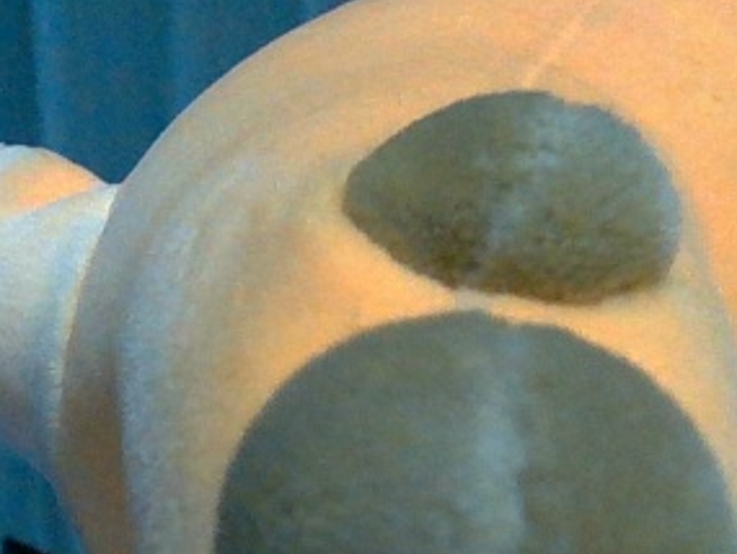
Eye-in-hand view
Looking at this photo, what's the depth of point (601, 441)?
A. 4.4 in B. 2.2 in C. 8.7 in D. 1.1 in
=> B
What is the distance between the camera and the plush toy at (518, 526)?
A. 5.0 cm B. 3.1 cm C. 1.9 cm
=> A
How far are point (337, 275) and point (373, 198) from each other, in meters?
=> 0.006 m
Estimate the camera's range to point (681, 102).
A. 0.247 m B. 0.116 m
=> B
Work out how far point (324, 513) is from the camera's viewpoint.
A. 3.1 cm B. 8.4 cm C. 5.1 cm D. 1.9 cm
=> C
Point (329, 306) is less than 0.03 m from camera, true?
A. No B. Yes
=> A
